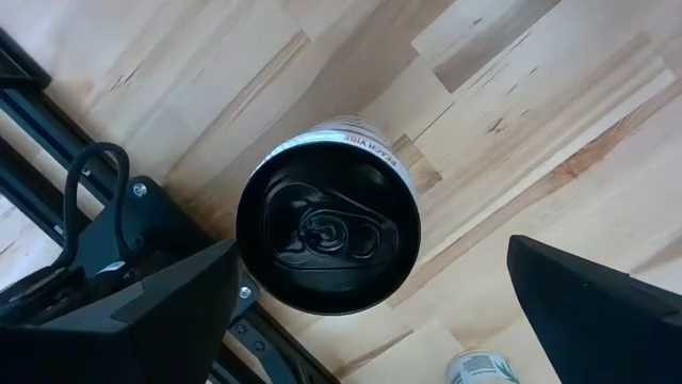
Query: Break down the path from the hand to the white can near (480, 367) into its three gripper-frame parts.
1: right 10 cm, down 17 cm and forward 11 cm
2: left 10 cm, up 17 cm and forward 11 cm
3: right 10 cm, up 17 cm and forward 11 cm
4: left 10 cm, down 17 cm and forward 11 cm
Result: 1
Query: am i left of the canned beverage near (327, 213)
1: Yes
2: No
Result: 2
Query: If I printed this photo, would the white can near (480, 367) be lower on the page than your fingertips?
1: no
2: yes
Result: 2
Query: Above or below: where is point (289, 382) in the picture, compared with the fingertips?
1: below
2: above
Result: 1
